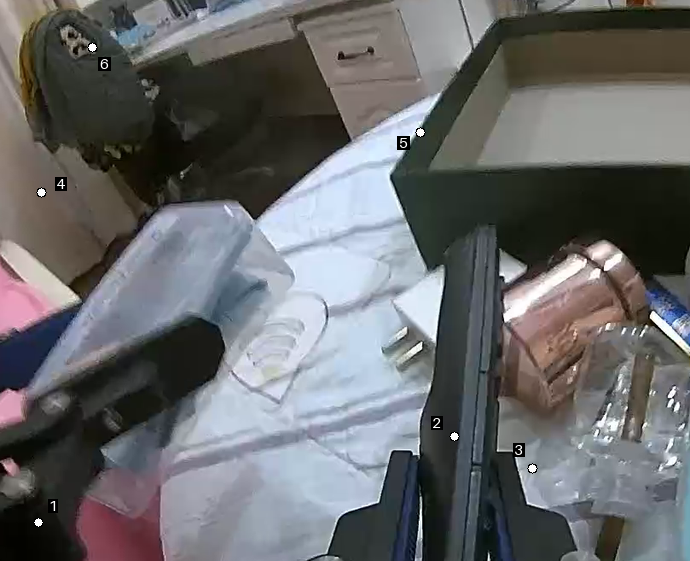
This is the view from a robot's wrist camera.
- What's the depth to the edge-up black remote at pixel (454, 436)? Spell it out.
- ten centimetres
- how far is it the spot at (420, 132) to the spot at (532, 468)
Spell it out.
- seventeen centimetres
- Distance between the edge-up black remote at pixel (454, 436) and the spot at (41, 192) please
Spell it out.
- two hundred forty-nine centimetres
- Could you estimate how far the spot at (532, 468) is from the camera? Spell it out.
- sixteen centimetres
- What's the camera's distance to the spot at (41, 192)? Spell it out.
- two hundred nine centimetres
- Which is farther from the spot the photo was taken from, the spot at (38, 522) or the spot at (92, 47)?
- the spot at (92, 47)
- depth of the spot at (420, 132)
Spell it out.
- twenty-five centimetres
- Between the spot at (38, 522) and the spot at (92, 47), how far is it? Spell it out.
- one hundred seventy-eight centimetres
